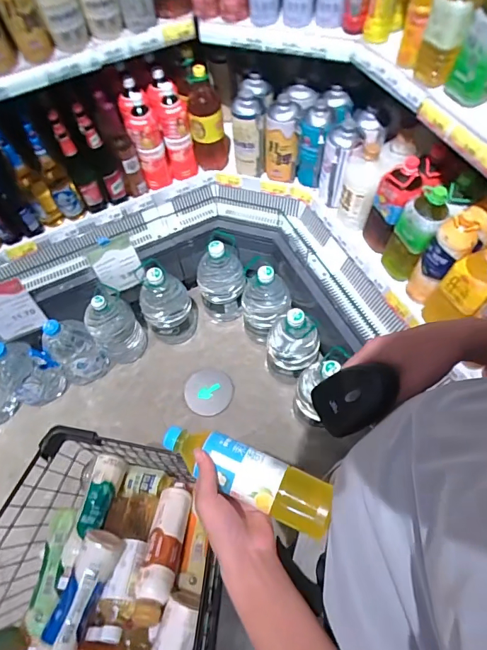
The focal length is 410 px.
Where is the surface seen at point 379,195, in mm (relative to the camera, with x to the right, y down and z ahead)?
(395, -376, 1183)

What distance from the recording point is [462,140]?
0.919m

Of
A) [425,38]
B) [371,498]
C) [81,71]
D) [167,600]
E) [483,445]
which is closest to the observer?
[483,445]

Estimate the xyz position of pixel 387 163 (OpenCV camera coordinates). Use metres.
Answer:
(0.428, -0.478, 1.206)

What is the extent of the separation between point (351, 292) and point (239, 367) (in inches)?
20.74

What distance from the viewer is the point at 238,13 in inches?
50.64

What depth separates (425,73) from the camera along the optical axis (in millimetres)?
1050

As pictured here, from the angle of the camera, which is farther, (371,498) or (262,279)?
(262,279)

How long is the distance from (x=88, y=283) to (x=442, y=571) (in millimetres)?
1386

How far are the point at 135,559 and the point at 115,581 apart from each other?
0.139 ft

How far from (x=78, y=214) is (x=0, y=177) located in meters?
0.259

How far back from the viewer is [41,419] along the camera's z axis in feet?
4.956

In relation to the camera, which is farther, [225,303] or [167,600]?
[225,303]

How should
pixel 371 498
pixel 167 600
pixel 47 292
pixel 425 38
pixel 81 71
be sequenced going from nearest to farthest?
pixel 371 498 → pixel 167 600 → pixel 425 38 → pixel 81 71 → pixel 47 292

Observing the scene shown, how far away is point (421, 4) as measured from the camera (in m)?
1.029

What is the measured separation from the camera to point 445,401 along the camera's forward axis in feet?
1.105

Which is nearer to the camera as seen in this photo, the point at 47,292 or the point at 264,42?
the point at 264,42

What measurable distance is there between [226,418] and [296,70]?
4.434 feet

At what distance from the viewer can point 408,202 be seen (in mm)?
1089

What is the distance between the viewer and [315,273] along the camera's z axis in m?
1.405

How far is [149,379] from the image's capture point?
157.8 centimetres

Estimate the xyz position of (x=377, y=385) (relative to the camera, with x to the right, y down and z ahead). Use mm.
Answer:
(140, 63, 424)

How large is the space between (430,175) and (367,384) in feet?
3.012
